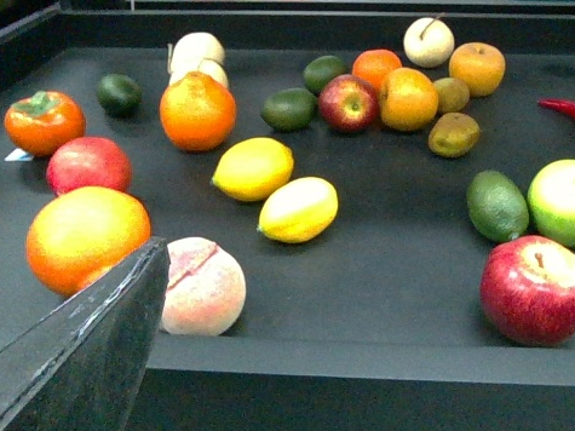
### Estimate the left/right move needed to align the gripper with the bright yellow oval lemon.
96 mm left

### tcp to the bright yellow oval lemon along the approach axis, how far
367 mm

